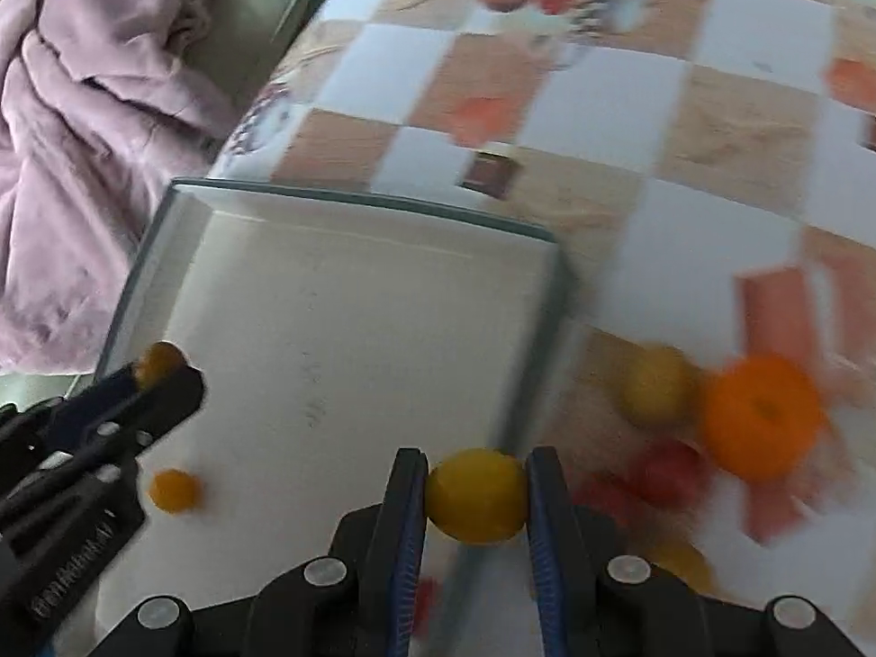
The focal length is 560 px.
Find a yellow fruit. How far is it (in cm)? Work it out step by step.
Position in the image: (478, 486)
Opposite edges: (476, 448), (476, 544)
Apparent size = 544 − 448 = 96 px
True size ≈ 2.0 cm
Depth = focal length × true size / apparent size = 560 × 2.0 / 96 = 11.7 cm
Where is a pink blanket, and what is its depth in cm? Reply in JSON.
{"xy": [23, 109], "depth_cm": 40.9}
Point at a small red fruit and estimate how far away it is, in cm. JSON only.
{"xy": [668, 474], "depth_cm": 15.5}
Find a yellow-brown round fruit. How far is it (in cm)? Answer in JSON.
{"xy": [173, 490], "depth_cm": 21.7}
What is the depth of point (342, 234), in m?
0.24
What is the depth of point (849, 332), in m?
0.16
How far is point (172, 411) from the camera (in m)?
0.17
